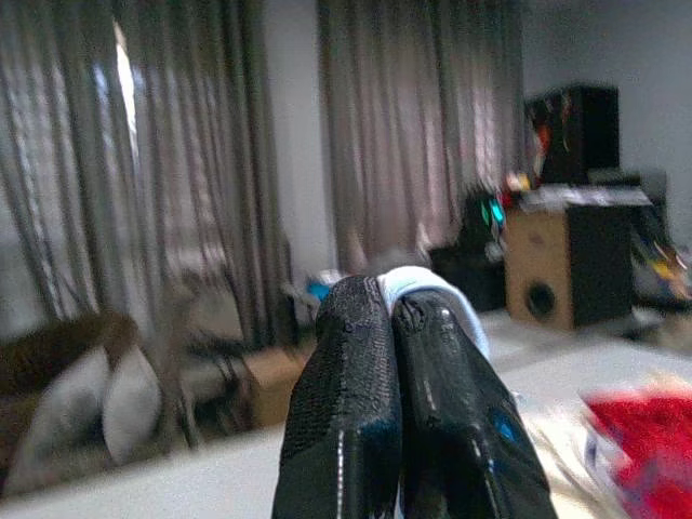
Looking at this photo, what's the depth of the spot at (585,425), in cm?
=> 60.7 cm.
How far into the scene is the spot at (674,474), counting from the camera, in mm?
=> I'd estimate 433 mm.
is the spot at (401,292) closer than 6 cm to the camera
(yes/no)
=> No
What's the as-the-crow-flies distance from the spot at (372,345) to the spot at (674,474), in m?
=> It's about 0.521 m.
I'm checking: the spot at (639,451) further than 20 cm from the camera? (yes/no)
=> Yes
